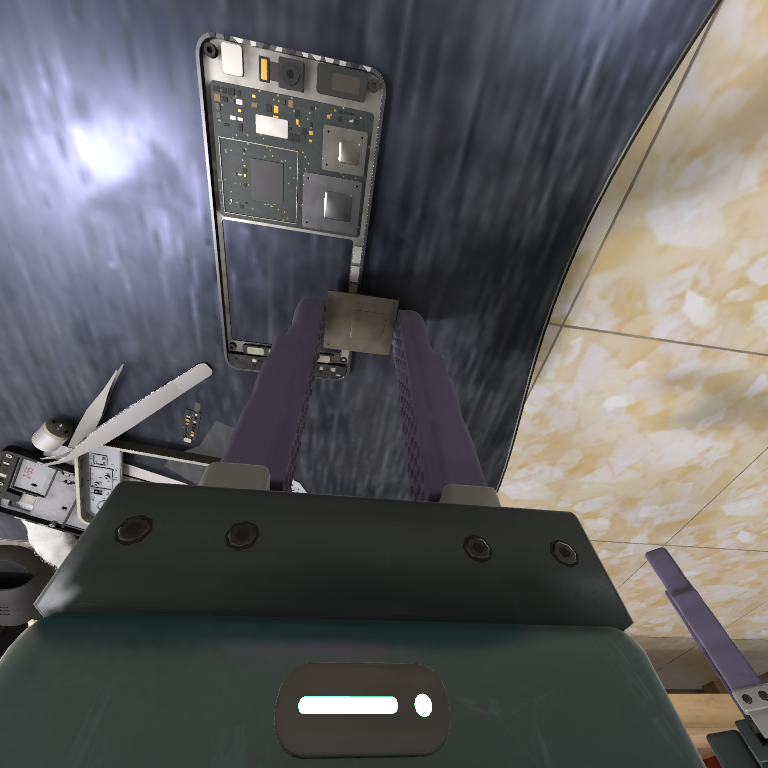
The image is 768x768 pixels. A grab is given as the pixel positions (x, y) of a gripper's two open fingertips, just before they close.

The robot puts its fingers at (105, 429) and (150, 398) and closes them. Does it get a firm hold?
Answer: No

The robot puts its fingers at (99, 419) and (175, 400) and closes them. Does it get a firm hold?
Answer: No

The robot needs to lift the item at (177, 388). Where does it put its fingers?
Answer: [[106, 393], [155, 430]]

